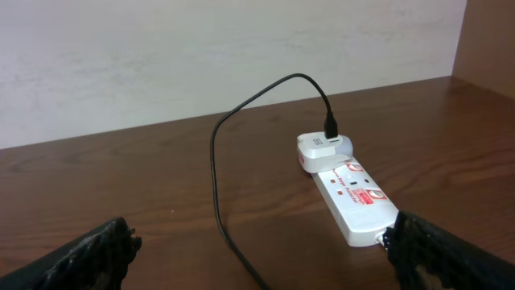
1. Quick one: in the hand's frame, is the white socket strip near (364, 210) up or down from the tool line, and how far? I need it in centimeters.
Move the gripper 11.0 cm down.
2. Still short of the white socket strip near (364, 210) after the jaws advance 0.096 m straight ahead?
yes
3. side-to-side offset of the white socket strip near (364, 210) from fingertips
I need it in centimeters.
I'd say 11.6 cm right.
